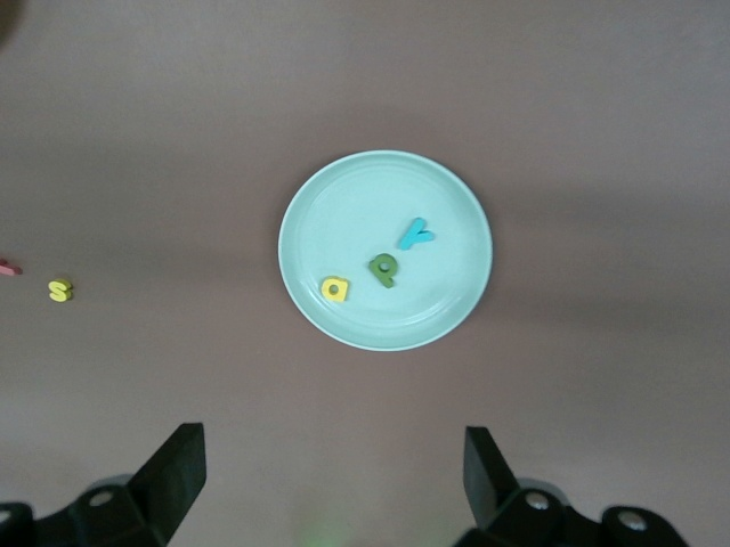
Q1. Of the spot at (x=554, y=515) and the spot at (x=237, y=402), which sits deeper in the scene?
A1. The spot at (x=237, y=402).

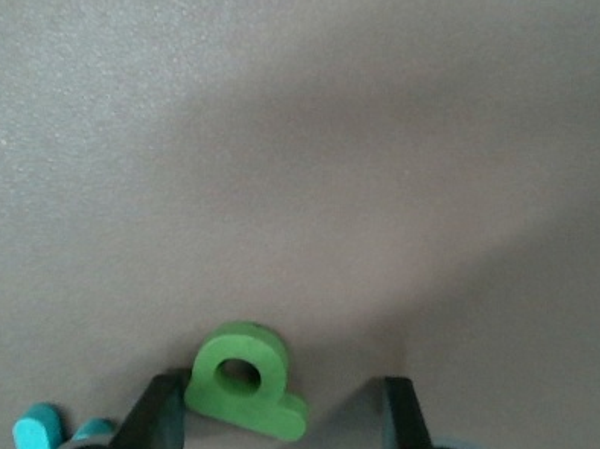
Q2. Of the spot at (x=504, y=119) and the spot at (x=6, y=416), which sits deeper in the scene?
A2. The spot at (x=6, y=416).

